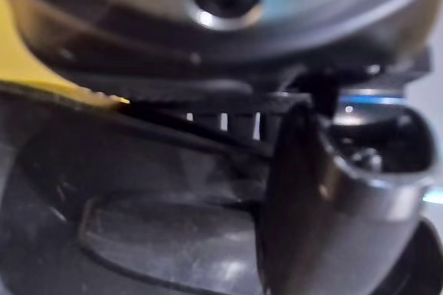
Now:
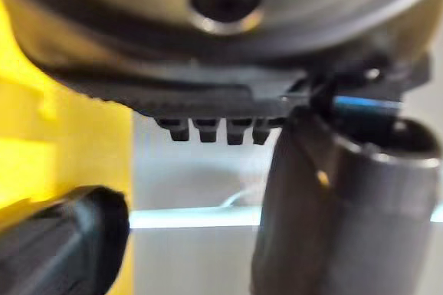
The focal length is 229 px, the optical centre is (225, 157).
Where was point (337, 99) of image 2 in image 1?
moved
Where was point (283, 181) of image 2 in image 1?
on the gripper
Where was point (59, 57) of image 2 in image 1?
moved
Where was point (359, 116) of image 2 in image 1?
moved
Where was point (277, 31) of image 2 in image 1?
moved
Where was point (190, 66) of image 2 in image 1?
moved
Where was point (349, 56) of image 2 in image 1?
on the gripper
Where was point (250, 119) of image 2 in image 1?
on the gripper
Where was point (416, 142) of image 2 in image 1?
on the gripper
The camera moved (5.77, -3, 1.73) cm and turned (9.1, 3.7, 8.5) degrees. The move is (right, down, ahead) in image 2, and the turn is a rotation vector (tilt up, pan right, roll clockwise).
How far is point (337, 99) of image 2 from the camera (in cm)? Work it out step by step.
Match in image 1: it moved, so can't triangulate
Estimated depth ≈ 5.0 cm
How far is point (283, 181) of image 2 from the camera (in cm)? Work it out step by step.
Match in image 1: it moves with the camera, so can't triangulate
Estimated depth ≈ 5.2 cm
